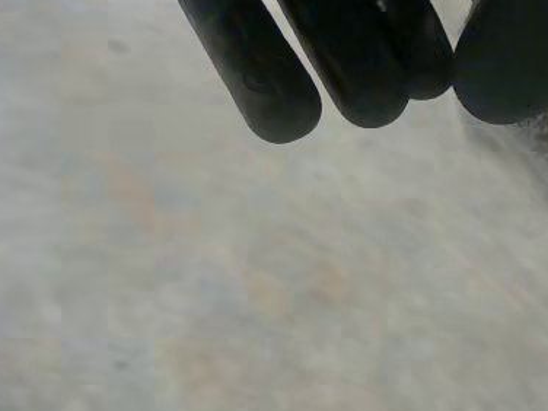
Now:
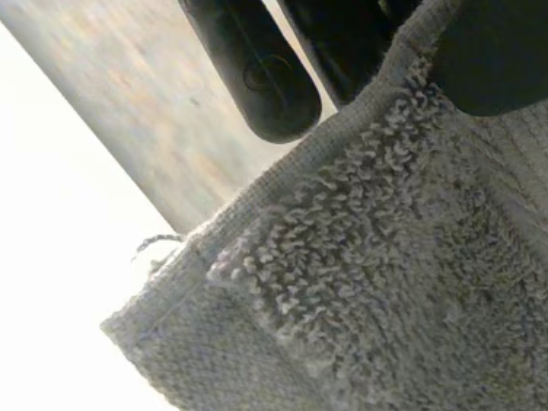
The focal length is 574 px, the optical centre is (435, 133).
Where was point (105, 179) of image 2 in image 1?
out of view
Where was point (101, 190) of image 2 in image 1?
out of view
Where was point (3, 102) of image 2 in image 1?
out of view
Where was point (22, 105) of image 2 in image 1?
out of view
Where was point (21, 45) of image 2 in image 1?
out of view
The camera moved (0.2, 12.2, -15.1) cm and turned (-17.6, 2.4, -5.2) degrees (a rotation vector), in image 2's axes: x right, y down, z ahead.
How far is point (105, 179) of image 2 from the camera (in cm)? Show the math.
In image 1: out of view, so can't triangulate
Depth by eye ≈ 67.0 cm
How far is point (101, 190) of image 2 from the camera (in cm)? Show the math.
In image 1: out of view, so can't triangulate
Depth by eye ≈ 64.9 cm
